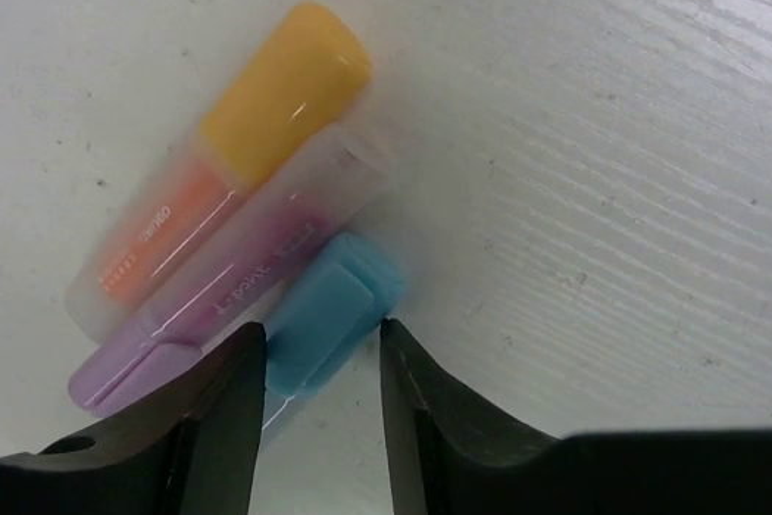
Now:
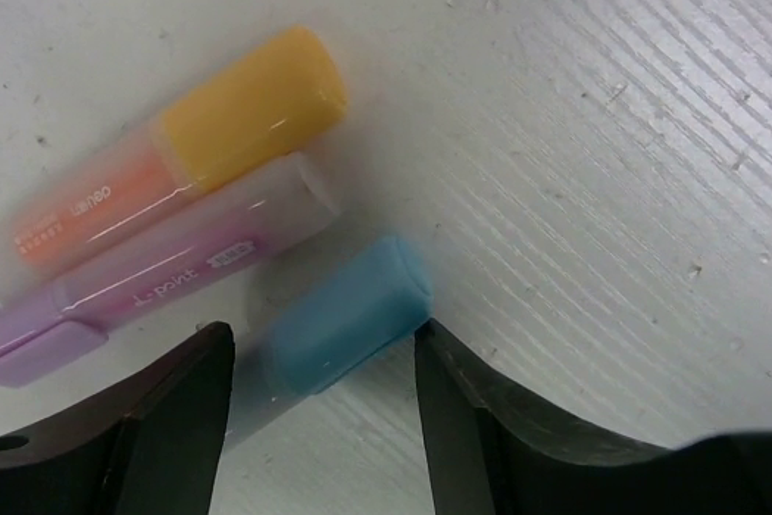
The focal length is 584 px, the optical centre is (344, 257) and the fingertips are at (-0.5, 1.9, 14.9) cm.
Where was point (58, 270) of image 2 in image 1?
[140, 298]
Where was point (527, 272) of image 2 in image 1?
[598, 185]
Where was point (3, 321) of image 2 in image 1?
[104, 359]
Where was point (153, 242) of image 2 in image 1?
[219, 248]
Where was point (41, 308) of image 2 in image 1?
[134, 337]
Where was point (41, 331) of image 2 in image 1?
[140, 360]
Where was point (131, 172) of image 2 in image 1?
[185, 188]
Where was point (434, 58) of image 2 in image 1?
out of view
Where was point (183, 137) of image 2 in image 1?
[223, 141]
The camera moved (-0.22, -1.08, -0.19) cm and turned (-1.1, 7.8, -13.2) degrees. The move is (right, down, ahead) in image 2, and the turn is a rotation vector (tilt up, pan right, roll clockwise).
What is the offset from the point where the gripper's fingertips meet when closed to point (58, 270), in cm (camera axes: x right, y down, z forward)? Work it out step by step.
Match in image 1: (140, 298)
Lens distortion: small
With the camera's turn undone = (140, 298) rotated by (1.1, -7.8, 13.2) degrees = (44, 229)
Disparity in y = 229 − 270 = -41 px
Pixels from centre = 229 − 257 = -28 px
Depth = (focal length × move down − pixels from centre × move ahead) / disparity = (584 × (-1.08) − (-28) × (-0.19)) / (-41) = (-630.72 − 5.32) / (-41) = -636.04 / (-41) = 15.5 cm
Right of the camera = (x − centre x) × depth / focal length = (58 − 344) × 15.5 / 584 = -7.6 cm
Down from the camera = (y − centre y) × depth / focal length = (270 − 257) × 15.5 / 584 = 0.3 cm
Offset = (right, down, depth) − fingertips = (-7.6, 0.3, 15.5) − (-0.5, 1.9, 14.9) = (-7.1, -1.6, 0.6) cm
Between the fingers? no
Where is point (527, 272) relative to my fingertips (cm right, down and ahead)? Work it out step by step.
Match in image 1: (598, 185)
Lens distortion: small
With the camera's turn undone = (598, 185) rotated by (1.1, -7.8, 13.2) degrees = (519, 226)
Disparity in y = 226 − 272 = -46 px
Pixels from centre = 226 − 257 = -31 px
Depth = (focal length × move down − pixels from centre × move ahead) / disparity = (584 × (-1.08) − (-31) × (-0.19)) / (-46) = (-630.72 − 5.89) / (-46) = -636.61 / (-46) = 13.8 cm
Right of the camera = (x − centre x) × depth / focal length = (527 − 344) × 13.8 / 584 = 4.3 cm
Down from the camera = (y − centre y) × depth / focal length = (272 − 257) × 13.8 / 584 = 0.4 cm
Offset = (right, down, depth) − fingertips = (4.3, 0.4, 13.8) − (-0.5, 1.9, 14.9) = (4.8, -1.5, -1.1) cm
Between the fingers? maybe
